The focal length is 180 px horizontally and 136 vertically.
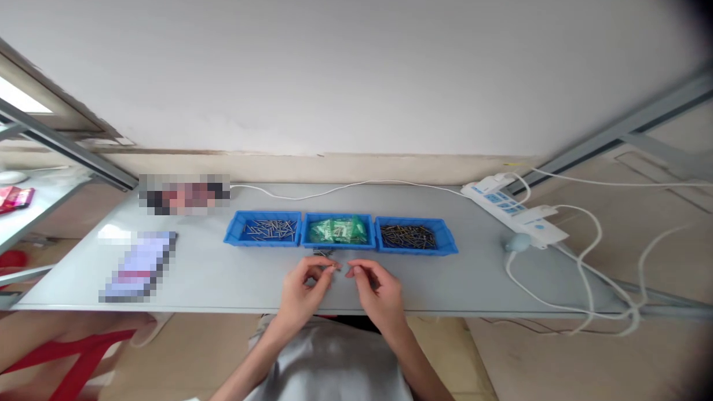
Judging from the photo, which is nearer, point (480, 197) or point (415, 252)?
point (415, 252)

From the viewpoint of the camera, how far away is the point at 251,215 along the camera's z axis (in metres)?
0.383

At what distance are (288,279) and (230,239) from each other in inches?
6.95

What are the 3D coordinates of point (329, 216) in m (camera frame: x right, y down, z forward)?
(-0.063, 0.048, 0.404)

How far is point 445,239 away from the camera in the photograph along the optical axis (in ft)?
1.363

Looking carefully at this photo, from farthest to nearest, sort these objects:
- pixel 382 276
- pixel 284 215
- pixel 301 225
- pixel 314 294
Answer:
1. pixel 284 215
2. pixel 301 225
3. pixel 382 276
4. pixel 314 294

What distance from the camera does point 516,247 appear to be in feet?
1.422

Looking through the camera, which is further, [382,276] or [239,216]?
[239,216]

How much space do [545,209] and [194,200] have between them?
0.774m

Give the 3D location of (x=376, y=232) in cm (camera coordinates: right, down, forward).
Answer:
(3.8, 8.7, 38.2)

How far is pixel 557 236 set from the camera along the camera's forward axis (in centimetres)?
49.0

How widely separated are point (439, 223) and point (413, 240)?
74mm

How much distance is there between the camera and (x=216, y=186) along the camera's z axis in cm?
39.2

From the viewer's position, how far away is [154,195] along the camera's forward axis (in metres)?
0.313

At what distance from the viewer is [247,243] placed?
0.347 metres

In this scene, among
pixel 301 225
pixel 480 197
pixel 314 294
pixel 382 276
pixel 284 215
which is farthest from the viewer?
pixel 480 197

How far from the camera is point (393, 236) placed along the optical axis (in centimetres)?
42.2

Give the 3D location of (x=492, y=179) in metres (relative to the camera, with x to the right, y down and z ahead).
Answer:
(0.336, -0.070, 0.531)

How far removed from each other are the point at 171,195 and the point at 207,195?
0.066 metres

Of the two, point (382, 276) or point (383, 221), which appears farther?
point (383, 221)

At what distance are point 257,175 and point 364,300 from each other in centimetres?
42.7

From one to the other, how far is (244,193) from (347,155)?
30.7cm

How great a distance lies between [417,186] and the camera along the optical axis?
0.573 metres
